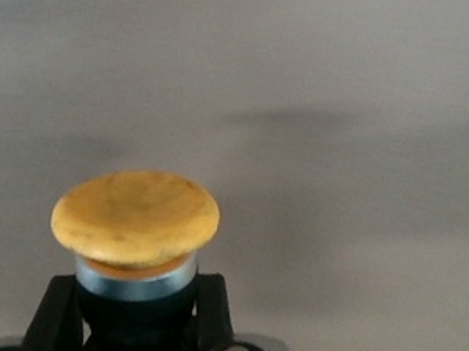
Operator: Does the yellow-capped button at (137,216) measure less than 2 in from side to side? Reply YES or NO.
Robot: YES
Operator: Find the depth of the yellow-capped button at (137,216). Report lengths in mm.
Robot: 133 mm
